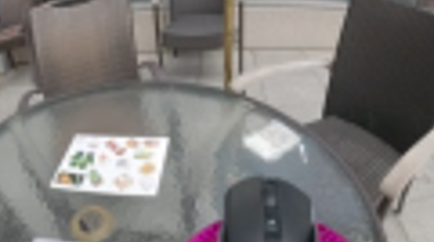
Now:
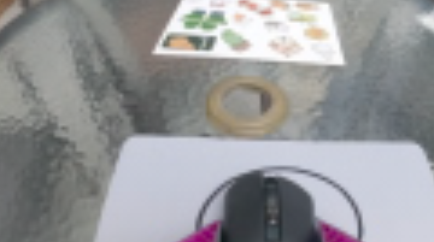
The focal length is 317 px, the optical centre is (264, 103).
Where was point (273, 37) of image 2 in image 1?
[118, 174]
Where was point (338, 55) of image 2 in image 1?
[154, 187]
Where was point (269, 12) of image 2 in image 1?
[123, 152]
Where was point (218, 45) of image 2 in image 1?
[85, 181]
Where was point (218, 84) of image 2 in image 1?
[78, 211]
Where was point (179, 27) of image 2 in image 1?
[67, 165]
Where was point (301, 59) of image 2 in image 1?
[129, 192]
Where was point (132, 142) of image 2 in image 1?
out of view
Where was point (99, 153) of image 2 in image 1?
out of view
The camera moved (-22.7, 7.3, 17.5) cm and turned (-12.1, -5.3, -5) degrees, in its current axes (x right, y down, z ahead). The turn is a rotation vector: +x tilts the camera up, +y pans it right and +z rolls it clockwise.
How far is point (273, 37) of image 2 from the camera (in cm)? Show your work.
Match in image 1: (118, 174)
Lens distortion: too large to triangulate
Depth by eye ≈ 37.6 cm
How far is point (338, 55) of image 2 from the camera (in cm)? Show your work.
Match in image 1: (154, 187)
Lens distortion: too large to triangulate
Depth by eye ≈ 35.8 cm
